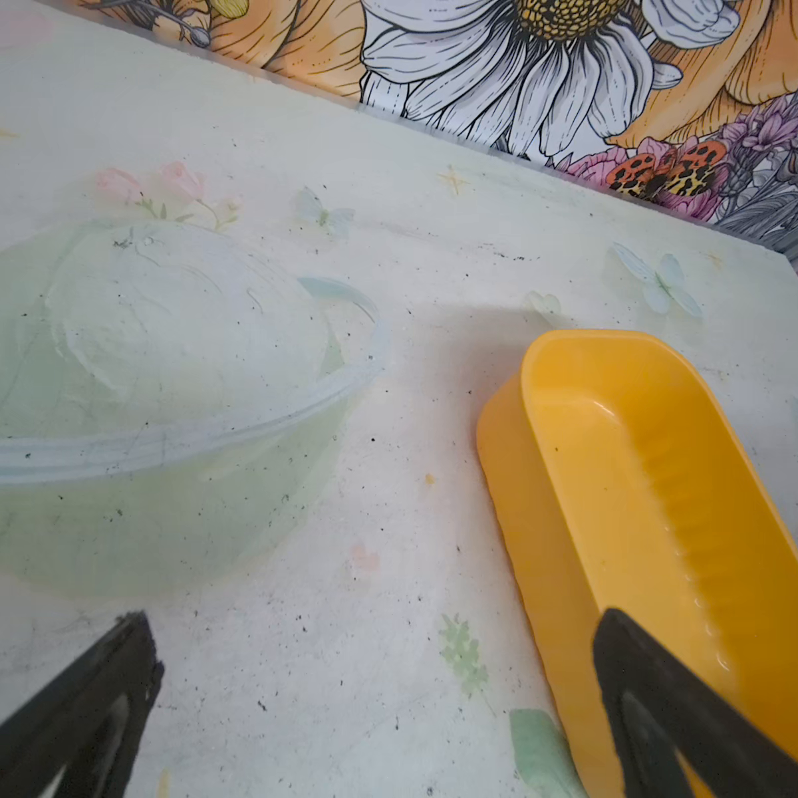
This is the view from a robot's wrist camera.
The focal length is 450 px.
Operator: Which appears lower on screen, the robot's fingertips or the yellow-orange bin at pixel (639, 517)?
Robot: the robot's fingertips
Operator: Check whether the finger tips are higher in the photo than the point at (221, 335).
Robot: no
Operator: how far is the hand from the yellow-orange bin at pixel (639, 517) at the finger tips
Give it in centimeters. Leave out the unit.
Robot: 28.2
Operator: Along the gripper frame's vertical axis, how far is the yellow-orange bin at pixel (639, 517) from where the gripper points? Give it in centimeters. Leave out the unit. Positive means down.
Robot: 12.7
